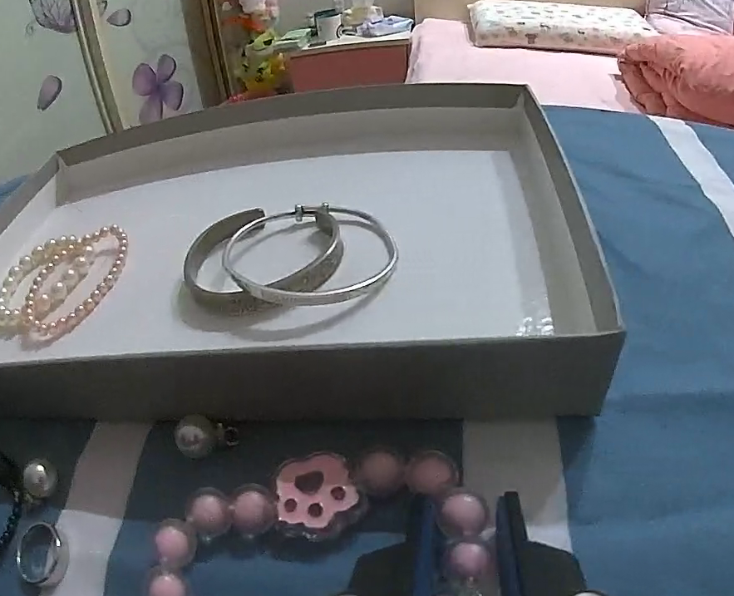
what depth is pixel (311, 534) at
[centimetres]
11.9
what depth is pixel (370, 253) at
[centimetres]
20.9
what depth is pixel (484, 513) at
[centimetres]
11.5
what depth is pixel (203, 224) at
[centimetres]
25.0
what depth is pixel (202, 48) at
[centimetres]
193.8
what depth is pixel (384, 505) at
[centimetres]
12.6
